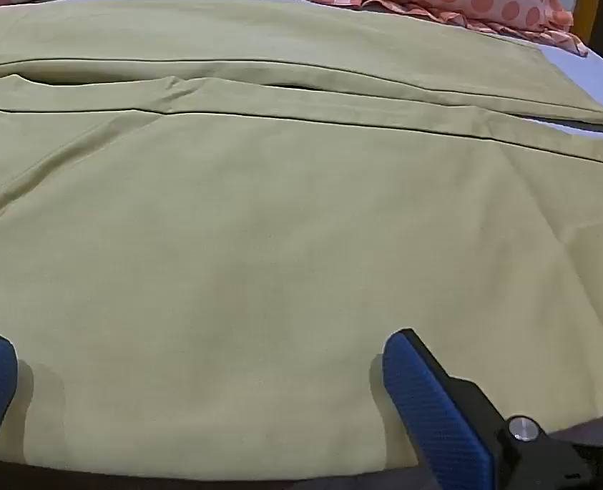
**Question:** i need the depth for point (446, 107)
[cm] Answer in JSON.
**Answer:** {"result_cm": 24.1}

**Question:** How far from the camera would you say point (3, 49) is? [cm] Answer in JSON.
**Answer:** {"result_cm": 21.9}

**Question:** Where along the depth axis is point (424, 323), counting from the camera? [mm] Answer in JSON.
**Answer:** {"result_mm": 132}

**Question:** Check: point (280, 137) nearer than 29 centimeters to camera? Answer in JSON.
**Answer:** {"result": true}

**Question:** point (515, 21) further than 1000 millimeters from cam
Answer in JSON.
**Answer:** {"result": false}

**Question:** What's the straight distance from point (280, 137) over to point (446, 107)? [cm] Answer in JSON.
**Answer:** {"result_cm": 11.2}

